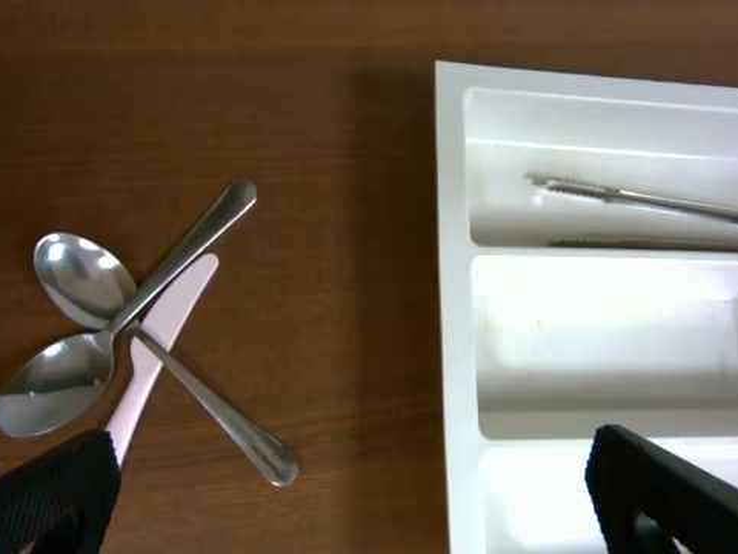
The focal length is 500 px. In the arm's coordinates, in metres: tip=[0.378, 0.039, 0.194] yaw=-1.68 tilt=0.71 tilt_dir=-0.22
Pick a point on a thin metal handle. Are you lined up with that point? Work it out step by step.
Thin metal handle: at (237, 199)
Going straight down, the gripper lands at: (321, 421)
Error right in the picture ≈ -0.056 m
Error up in the picture ≈ 0.135 m
Picture right, in the arm's axes = (cos(yaw), sin(yaw)) = (cos(-1.68), sin(-1.68)) = (-0.109, -0.994)
Picture up, in the arm's axes = (-sin(yaw), cos(yaw)) = (0.994, -0.109)
Move = error right * picture right + error up * picture up = -0.056 * (-0.109, -0.994) + 0.135 * (0.994, -0.109) = (0.140, 0.041) m
Target = tip + move = (0.378, 0.039) + (0.140, 0.041) = (0.518, 0.080) m
Length of the move = sqrt(0.140^2 + 0.041^2) = 0.146 m
Lined up (within 0.02 m)? 0.146 >= 0.02, so no
